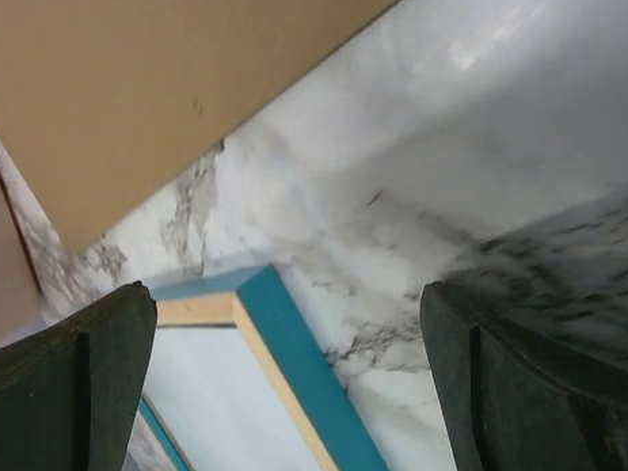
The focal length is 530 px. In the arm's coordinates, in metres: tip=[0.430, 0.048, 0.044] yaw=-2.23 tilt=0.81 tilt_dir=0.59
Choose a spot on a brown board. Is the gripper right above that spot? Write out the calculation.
Brown board: pixel (114, 31)
Going straight down, the gripper lands at: (360, 245)
Gap right in the picture: about -0.127 m
Gap up in the picture: about 0.041 m
Picture right, in the arm's axes = (cos(yaw), sin(yaw)) = (cos(-2.23), sin(-2.23)) = (-0.612, -0.790)
Picture up, in the arm's axes = (-sin(yaw), cos(yaw)) = (0.790, -0.612)
Move = gap right * picture right + gap up * picture up = -0.127 * (-0.612, -0.790) + 0.041 * (0.790, -0.612) = (0.110, 0.075) m
Goal = tip + move = (0.430, 0.048) + (0.110, 0.075) = (0.540, 0.123) m
Length of the move = sqrt(0.110^2 + 0.075^2) = 0.133 m
Lined up (within 0.02 m)? 0.133 >= 0.02, so no
